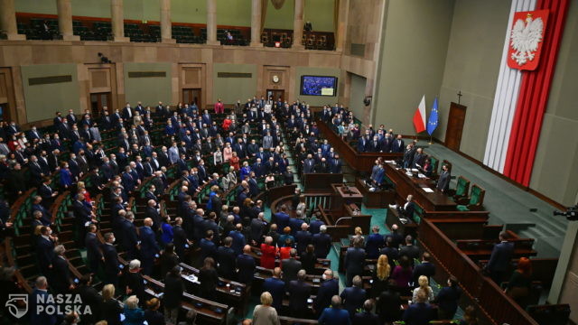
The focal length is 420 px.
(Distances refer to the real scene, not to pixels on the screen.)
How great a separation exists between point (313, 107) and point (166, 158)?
13.0 m

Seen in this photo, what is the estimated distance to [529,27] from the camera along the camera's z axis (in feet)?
43.0

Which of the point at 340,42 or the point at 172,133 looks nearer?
the point at 172,133

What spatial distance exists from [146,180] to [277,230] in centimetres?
413

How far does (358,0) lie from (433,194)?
544 inches

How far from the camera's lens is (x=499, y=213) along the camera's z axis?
11305mm

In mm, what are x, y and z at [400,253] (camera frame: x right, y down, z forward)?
(2141, 1743, 8133)

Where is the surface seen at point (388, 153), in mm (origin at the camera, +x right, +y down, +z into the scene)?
(3646, -346, 15477)

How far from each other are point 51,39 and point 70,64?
124cm

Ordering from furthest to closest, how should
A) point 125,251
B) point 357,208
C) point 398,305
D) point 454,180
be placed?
point 454,180, point 357,208, point 125,251, point 398,305

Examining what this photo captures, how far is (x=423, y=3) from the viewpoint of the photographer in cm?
1831

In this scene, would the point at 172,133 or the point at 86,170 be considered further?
the point at 172,133

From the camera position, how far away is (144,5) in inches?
910

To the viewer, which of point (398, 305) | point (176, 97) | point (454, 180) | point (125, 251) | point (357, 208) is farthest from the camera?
point (176, 97)

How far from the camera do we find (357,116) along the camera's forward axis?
75.4 feet

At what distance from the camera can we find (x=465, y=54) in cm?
1712

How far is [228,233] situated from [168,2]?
1606cm

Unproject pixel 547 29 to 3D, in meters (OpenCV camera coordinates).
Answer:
(7.58, -3.90, 12.41)

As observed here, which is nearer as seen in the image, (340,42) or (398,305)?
(398,305)

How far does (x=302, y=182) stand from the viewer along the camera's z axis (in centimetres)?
1466

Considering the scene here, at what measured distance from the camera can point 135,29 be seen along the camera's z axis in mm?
21500

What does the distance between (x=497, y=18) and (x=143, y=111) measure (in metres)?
14.1

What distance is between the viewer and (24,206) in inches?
361
